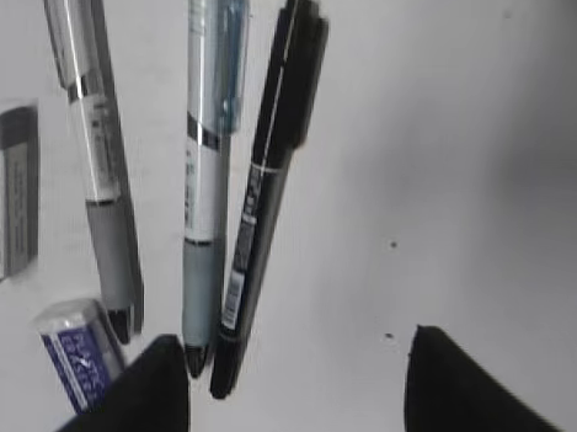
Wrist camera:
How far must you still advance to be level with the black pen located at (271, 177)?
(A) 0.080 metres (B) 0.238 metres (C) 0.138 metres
(A)
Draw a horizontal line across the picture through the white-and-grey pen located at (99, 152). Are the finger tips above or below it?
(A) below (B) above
(A)
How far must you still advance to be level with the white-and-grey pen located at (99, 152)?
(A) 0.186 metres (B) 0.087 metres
(B)
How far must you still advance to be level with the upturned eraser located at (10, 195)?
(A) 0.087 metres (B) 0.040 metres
(A)
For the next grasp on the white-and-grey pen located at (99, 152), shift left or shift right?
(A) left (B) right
(A)
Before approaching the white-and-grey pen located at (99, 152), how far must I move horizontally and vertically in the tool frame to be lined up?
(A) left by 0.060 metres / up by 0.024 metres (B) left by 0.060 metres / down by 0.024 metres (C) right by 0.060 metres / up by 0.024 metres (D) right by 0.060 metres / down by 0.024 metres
(A)
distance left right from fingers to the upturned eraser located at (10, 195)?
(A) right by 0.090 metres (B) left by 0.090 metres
(B)
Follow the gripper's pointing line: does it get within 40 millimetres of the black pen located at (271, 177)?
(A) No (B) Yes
(B)
